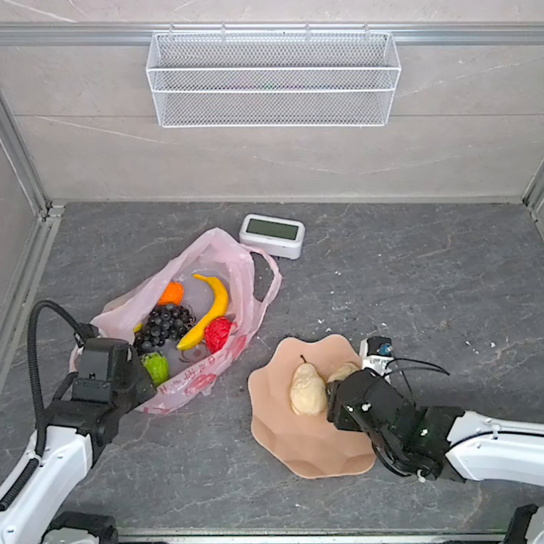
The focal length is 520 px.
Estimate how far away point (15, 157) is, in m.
1.120
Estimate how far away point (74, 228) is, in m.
1.183
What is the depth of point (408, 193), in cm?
126.1
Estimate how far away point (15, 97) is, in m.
1.057
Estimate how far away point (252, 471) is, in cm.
84.3
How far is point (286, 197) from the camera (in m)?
1.270
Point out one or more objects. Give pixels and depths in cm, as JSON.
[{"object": "red fake fruit", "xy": [215, 331], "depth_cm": 93.3}, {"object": "pink plastic shopping bag", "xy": [248, 280], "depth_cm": 94.9}, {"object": "green fake apple", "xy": [158, 366], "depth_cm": 89.5}, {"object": "orange fake orange", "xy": [173, 294], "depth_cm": 100.6}, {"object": "black fake grapes", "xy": [164, 324], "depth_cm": 96.0}, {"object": "yellow fake banana", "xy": [215, 313], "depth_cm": 100.0}]
